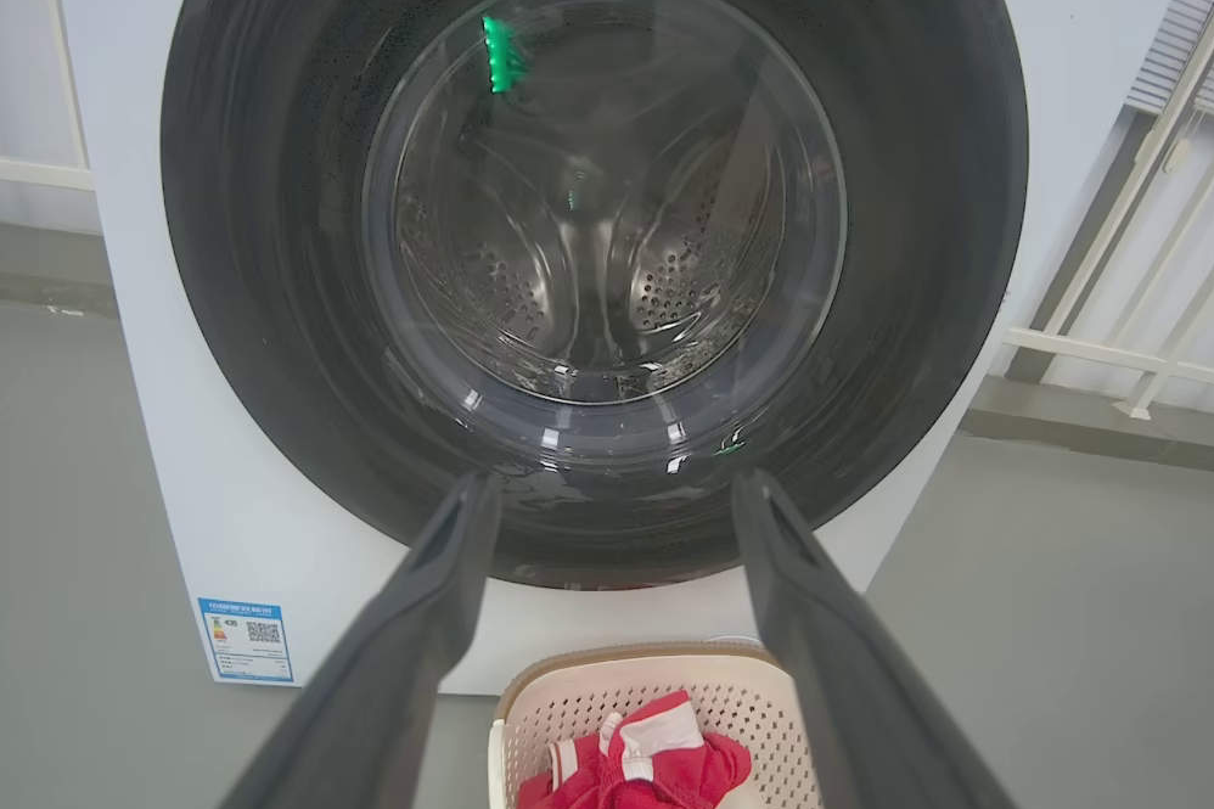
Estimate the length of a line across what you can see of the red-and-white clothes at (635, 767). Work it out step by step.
Physical size: about 17.9 cm
Endpoints: (554, 767), (751, 767)
Size in the image = 751 - 554 = 197 px
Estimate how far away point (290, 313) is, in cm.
40.5
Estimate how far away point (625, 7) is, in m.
0.350
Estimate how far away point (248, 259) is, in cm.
37.0
